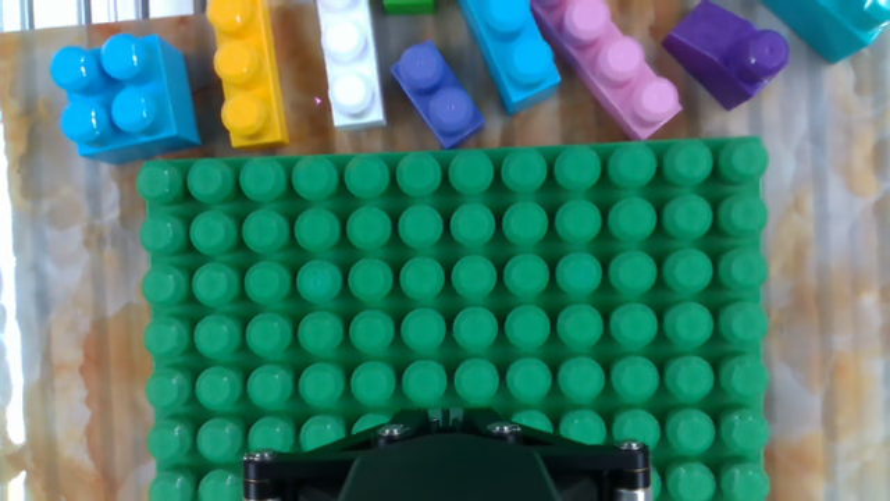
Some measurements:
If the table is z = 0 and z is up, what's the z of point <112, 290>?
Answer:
~0.0 cm
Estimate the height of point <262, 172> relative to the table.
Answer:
~4.2 cm
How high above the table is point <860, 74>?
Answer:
~0.0 cm
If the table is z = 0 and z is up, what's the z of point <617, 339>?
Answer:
~3.6 cm
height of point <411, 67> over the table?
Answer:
~3.8 cm
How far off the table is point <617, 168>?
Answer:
~4.4 cm
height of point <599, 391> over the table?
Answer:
~3.8 cm
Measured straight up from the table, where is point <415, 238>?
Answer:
~4.0 cm
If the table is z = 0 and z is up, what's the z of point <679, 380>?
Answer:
~4.2 cm
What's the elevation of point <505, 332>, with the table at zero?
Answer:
~3.5 cm
